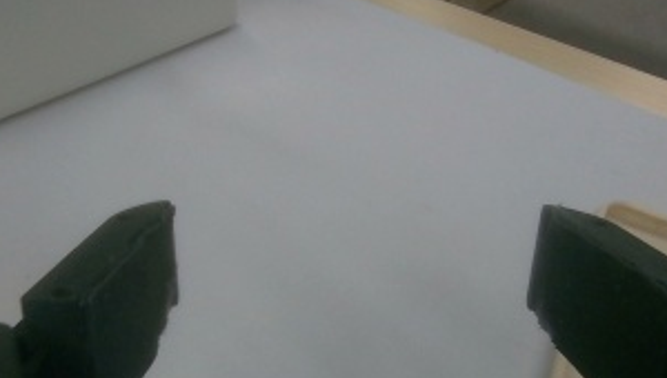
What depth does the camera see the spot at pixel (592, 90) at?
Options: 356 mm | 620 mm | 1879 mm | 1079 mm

356 mm

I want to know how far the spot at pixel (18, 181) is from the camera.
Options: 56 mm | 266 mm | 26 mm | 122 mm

266 mm

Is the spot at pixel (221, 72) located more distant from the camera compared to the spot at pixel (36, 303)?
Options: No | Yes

Yes

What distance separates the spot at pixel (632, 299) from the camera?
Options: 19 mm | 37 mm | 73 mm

73 mm

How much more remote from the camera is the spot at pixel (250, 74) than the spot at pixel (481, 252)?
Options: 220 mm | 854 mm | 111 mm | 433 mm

111 mm

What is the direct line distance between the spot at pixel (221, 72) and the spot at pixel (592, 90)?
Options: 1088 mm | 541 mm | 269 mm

269 mm

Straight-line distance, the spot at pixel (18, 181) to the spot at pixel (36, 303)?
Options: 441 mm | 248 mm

248 mm

